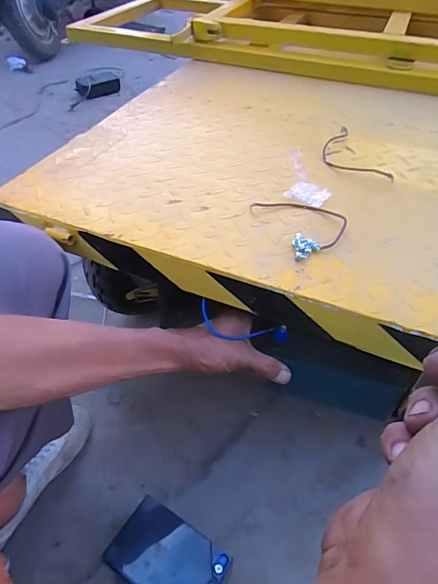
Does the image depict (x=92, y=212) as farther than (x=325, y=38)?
No

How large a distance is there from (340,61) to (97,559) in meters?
0.96

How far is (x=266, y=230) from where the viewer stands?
0.47m

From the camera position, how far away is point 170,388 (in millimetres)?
835

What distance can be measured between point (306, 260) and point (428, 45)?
58.6 centimetres

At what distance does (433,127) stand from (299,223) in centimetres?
33.1

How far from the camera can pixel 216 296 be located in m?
0.46

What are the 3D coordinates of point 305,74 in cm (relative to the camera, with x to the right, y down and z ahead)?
(17.0, -42.9, 79.9)

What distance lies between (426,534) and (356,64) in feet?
2.76

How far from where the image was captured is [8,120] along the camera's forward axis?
57.36 inches

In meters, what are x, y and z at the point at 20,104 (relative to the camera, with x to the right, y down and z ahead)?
(-0.736, -0.695, 1.502)

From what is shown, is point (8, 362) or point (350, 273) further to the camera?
point (350, 273)

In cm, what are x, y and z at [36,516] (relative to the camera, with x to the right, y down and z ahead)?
(-29.7, 36.5, 65.8)

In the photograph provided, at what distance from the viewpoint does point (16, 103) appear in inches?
59.10

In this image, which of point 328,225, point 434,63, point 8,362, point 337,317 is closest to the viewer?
point 8,362

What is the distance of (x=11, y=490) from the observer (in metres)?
0.59

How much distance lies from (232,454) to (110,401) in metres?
0.27

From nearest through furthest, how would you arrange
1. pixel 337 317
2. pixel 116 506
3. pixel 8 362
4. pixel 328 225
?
pixel 8 362, pixel 337 317, pixel 328 225, pixel 116 506

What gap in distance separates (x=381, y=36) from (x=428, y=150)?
0.33 m

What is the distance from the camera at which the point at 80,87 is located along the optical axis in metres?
1.64

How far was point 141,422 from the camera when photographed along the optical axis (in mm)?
782

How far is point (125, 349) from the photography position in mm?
423

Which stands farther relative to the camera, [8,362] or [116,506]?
[116,506]
